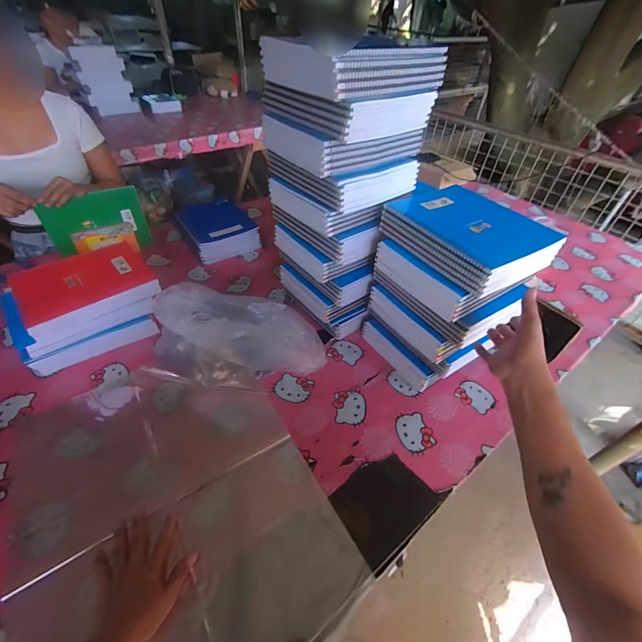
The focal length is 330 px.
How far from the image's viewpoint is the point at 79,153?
1046 millimetres

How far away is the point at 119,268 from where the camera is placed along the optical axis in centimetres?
78.0

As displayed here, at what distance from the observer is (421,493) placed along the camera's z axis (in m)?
0.59

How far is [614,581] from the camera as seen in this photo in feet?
0.90

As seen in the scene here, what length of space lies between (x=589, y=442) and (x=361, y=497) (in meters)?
1.77

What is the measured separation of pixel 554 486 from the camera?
0.34 meters

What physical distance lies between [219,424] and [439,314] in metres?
0.49

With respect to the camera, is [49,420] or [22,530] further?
[49,420]

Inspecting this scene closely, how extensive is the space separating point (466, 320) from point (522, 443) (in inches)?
9.63

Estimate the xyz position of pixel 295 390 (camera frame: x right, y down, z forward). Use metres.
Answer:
(-0.057, 0.157, 0.740)

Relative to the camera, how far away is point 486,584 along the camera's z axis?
1248 millimetres

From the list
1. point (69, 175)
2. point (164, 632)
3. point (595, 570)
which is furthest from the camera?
point (69, 175)

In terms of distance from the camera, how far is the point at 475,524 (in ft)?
4.41

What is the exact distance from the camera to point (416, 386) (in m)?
0.75

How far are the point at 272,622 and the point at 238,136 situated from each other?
2.55 metres

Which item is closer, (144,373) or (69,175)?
(144,373)

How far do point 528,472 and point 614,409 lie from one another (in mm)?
1771

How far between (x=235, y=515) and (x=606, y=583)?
0.49 m

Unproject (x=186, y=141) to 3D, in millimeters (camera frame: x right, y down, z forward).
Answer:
(-843, -1128, 2071)

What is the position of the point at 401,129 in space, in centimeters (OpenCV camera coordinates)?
(14.8, -35.5, 61.0)

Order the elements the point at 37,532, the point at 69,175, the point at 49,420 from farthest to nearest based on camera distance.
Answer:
the point at 69,175 → the point at 49,420 → the point at 37,532

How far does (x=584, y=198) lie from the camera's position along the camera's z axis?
4.666 ft

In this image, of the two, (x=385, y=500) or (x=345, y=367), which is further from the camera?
(x=345, y=367)
